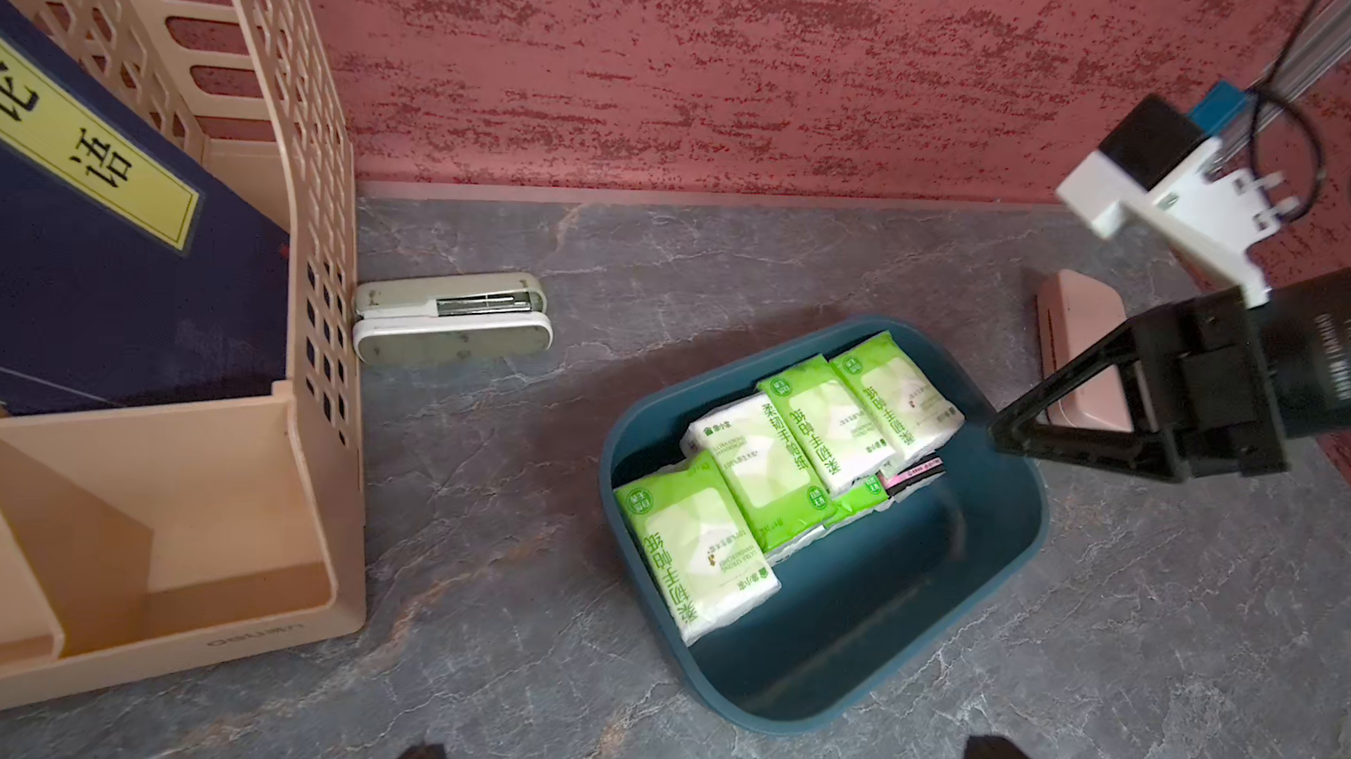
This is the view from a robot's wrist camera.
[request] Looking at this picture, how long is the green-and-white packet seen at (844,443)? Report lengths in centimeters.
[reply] 7.3
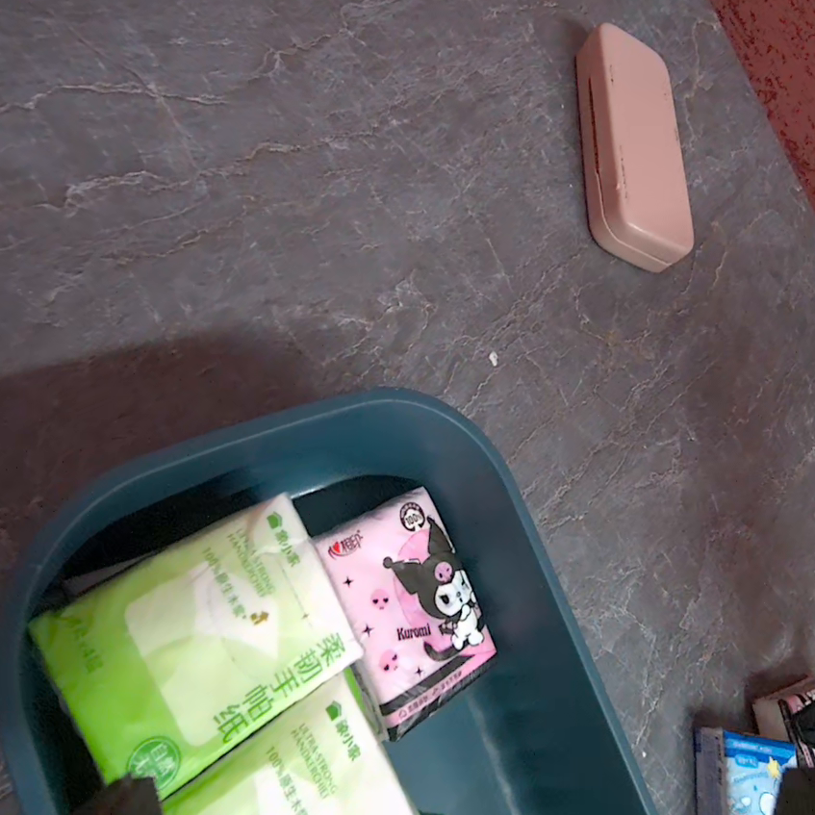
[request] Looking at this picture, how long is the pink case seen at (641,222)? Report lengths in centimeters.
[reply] 16.7
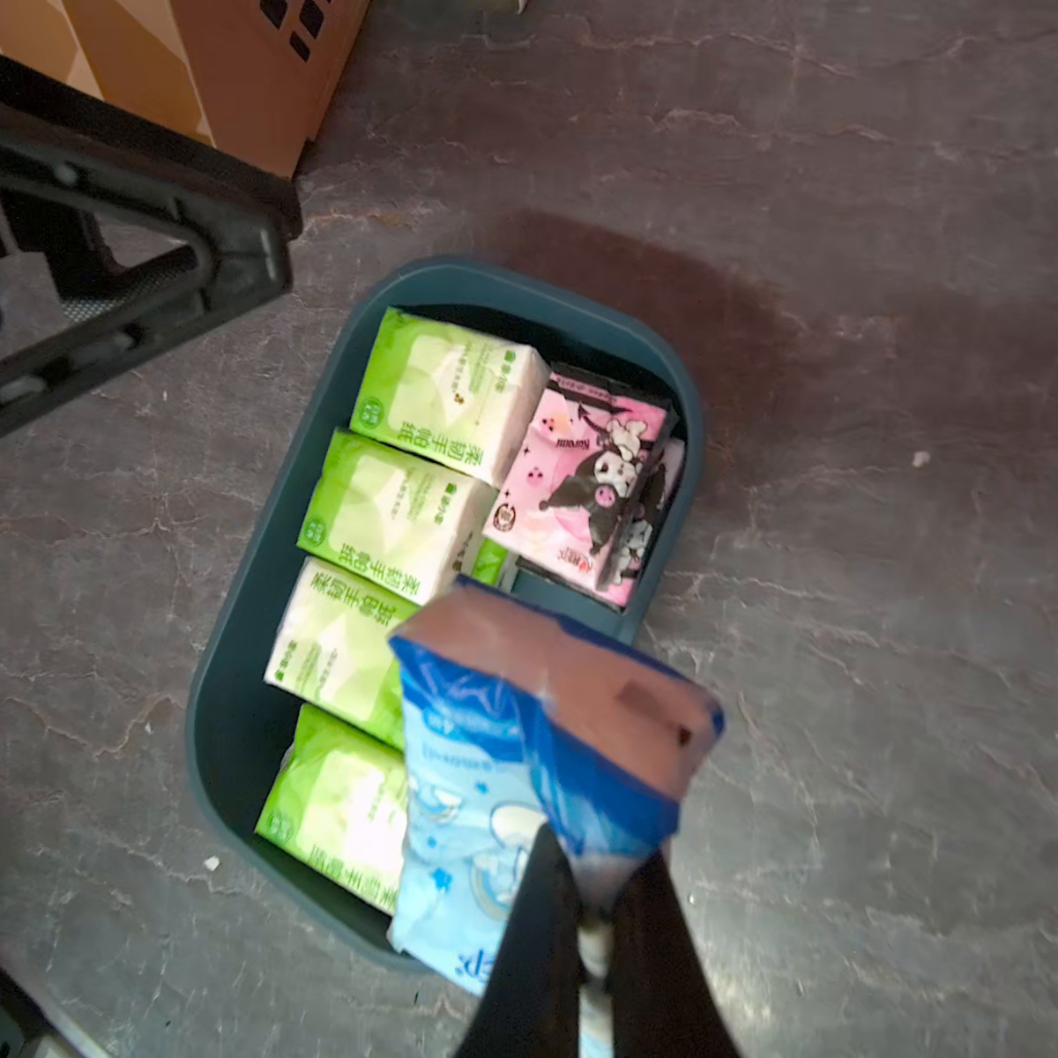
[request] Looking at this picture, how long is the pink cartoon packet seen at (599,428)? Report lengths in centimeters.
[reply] 7.2
